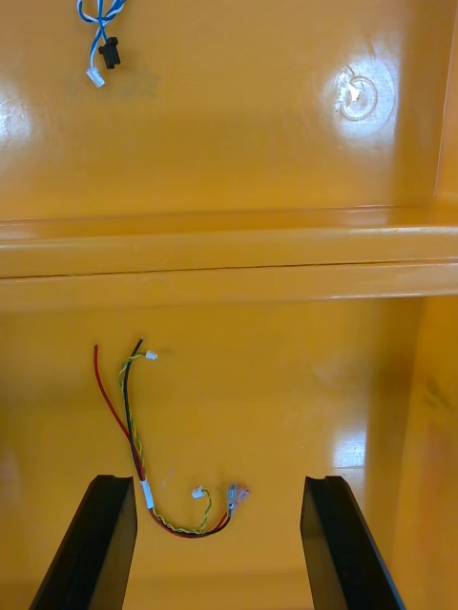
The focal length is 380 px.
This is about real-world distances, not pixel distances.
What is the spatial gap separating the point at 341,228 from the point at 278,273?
31 mm

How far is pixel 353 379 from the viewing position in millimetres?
242

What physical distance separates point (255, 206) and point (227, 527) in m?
0.23

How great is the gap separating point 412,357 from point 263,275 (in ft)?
0.46

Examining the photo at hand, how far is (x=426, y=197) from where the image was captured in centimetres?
21.2

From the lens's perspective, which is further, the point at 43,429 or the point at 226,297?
the point at 43,429

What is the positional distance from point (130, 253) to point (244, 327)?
0.325 ft

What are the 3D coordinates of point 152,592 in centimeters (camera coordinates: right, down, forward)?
(-5.3, 22.1, 28.6)

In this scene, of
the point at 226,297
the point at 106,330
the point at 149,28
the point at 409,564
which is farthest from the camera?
the point at 409,564

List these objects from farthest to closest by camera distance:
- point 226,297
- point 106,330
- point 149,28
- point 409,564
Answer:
1. point 409,564
2. point 106,330
3. point 149,28
4. point 226,297

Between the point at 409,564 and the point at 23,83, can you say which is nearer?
the point at 23,83

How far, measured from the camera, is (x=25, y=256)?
0.15 meters

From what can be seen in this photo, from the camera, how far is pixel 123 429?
24.5 cm

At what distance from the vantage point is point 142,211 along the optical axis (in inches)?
8.20

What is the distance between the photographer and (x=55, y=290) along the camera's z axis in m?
0.15

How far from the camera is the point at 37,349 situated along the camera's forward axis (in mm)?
229

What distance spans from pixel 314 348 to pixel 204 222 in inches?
4.19

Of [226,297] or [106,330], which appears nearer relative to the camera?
[226,297]

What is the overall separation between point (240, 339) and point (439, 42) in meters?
0.19

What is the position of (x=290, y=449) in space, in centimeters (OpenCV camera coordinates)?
(4.7, 9.8, 25.5)

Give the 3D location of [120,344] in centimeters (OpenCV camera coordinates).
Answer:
(-6.1, 2.4, 23.0)

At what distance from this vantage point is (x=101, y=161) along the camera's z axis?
201 millimetres

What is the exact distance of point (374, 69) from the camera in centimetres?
19.3
